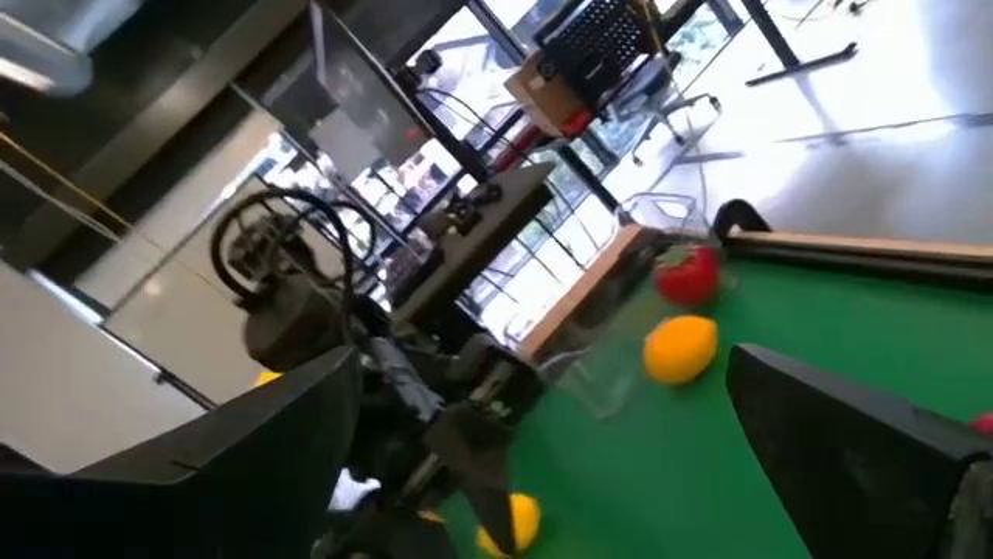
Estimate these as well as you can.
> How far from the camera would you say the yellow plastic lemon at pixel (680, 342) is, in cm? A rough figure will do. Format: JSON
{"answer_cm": 48}
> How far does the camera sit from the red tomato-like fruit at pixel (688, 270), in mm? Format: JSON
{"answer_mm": 536}
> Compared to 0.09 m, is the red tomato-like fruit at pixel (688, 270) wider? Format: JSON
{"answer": false}
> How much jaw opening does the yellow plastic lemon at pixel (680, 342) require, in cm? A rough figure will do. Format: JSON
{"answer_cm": 7}
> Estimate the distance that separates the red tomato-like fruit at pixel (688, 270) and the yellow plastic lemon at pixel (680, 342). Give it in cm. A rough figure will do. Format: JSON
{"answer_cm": 10}
